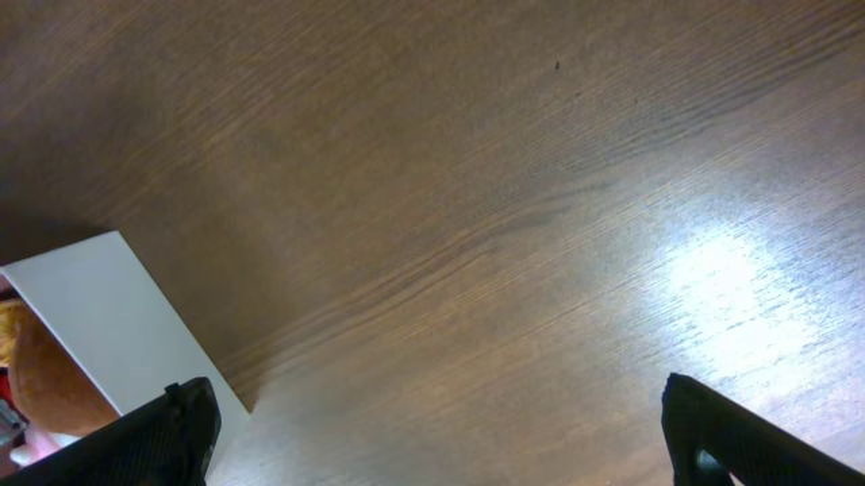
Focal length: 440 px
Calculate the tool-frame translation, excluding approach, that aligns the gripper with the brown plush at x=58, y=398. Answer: It's 25.9 cm left and 15.4 cm down.
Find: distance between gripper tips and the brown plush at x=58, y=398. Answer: 33.9 cm in a straight line.
